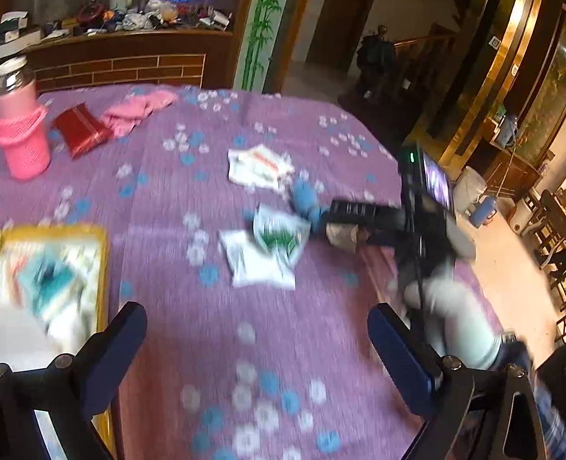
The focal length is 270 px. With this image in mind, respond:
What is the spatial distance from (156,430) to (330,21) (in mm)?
5088

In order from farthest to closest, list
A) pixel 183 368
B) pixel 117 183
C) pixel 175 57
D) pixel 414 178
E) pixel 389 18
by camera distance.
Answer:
pixel 389 18 → pixel 175 57 → pixel 117 183 → pixel 414 178 → pixel 183 368

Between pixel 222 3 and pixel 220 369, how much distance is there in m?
1.31

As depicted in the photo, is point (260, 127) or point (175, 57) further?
point (175, 57)

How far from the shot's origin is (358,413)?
0.21 metres

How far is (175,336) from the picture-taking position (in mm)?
220

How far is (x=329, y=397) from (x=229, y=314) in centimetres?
13.1

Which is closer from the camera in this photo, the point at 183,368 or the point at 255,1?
the point at 183,368

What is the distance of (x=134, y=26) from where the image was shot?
2.299ft

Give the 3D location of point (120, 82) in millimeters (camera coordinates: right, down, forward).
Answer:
(-662, -617, 840)

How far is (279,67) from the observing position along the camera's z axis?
114.7 cm

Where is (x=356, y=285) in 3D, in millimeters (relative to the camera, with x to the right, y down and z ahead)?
(93, 69, 324)

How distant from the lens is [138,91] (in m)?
0.47

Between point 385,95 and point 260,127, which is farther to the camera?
point 385,95

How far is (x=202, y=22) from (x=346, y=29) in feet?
13.57

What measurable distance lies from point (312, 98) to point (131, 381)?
10.674 feet

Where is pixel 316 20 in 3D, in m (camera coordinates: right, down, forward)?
(0.664, -3.481, 3.458)

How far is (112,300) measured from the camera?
8.32 inches

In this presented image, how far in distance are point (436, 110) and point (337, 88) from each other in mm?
2082

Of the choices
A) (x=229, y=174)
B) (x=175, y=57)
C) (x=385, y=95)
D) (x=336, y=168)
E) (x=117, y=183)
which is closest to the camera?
(x=117, y=183)

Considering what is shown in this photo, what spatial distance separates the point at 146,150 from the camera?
37.7cm

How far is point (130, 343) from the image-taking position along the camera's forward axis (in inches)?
3.32

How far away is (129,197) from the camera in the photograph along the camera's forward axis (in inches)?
12.06
